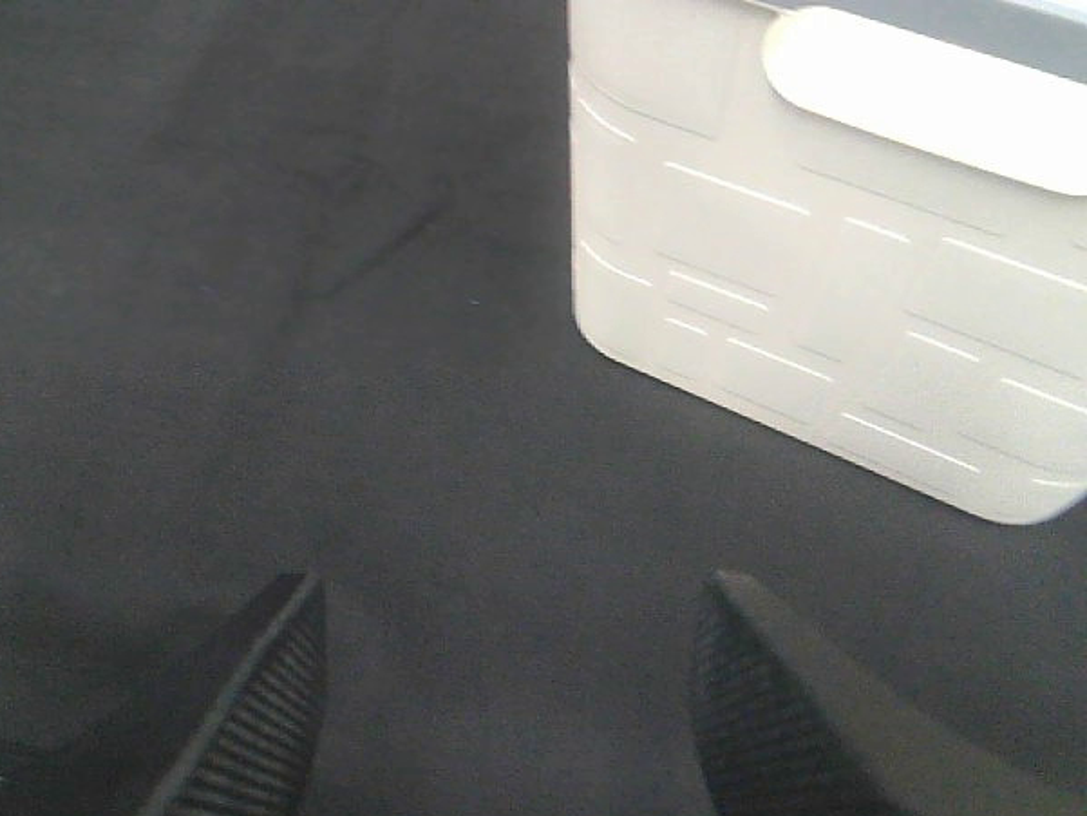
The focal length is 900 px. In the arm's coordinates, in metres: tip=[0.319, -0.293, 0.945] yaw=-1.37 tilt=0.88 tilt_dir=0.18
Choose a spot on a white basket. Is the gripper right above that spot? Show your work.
White basket: pixel (798, 254)
Going straight down, the gripper lands at: (479, 808)
Offset right in the image: about 0.095 m
Offset up in the image: about 0.148 m
Image right, in the arm's axes = (cos(yaw), sin(yaw)) = (cos(-1.37), sin(-1.37)) = (0.199, -0.980)
Image up, in the arm's axes = (-sin(yaw), cos(yaw)) = (0.980, 0.199)
Move = offset right * image right + offset up * image up = 0.095 * (0.199, -0.980) + 0.148 * (0.980, 0.199) = (0.164, -0.064) m
New position = tip + move = (0.319, -0.293) + (0.164, -0.064) = (0.483, -0.357) m
Distance to move = sqrt(0.164^2 + (-0.064)^2) = 0.176 m
Lined up (within 0.02 m)? 0.176 >= 0.02, so no
